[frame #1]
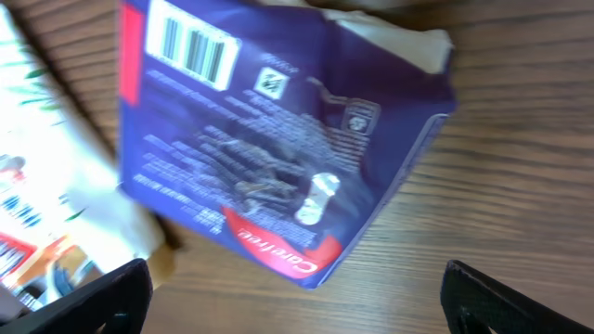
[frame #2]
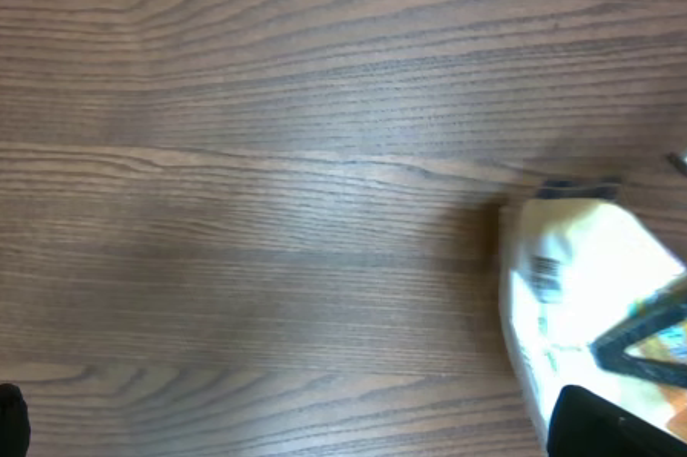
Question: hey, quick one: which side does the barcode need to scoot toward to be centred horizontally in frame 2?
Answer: left

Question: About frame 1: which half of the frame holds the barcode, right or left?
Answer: left

